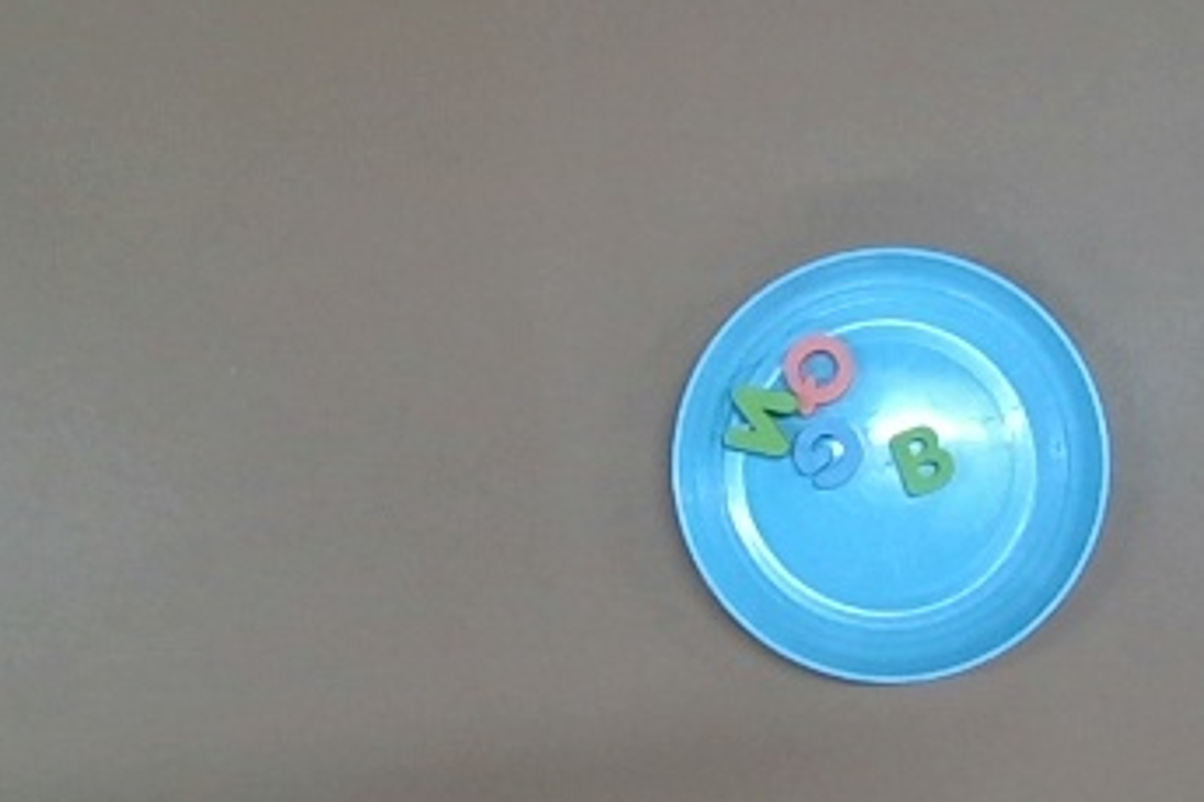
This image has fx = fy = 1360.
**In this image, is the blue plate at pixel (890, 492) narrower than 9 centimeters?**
No.

